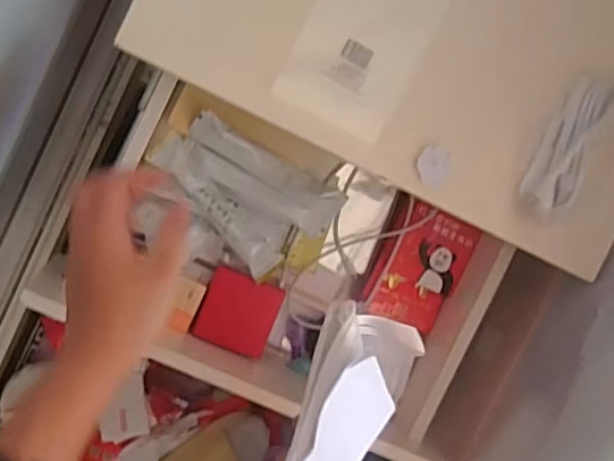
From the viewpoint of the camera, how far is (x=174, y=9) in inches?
18.91

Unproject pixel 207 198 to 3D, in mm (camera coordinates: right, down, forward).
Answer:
(-95, -31, 588)

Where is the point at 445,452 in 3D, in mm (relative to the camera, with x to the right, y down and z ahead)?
(139, 226, 679)

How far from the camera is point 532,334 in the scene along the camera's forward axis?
2.152 feet

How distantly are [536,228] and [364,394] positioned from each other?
0.773 ft

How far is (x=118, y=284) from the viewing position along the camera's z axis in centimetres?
36.6

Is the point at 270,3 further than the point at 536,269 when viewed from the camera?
No

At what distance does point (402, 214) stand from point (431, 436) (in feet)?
0.792

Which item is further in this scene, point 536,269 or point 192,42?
point 536,269

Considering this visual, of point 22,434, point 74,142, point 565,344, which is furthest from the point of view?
point 74,142

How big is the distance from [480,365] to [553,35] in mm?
341

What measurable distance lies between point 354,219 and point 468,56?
198 mm

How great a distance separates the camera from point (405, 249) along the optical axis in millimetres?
665

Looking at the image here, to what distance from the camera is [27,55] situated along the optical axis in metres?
0.464

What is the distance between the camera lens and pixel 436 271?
67.5cm

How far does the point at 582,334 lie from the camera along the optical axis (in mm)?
592

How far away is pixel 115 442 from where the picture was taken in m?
0.898

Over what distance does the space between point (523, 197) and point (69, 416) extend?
40.8 centimetres

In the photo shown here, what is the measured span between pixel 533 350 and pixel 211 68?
40.9 cm

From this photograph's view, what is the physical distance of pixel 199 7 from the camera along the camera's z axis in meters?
0.486

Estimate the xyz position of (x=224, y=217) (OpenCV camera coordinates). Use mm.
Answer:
(-79, -13, 590)

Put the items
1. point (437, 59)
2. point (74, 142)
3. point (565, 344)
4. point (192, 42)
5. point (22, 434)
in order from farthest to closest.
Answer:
point (74, 142) → point (565, 344) → point (437, 59) → point (192, 42) → point (22, 434)

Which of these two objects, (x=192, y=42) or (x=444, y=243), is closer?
(x=192, y=42)
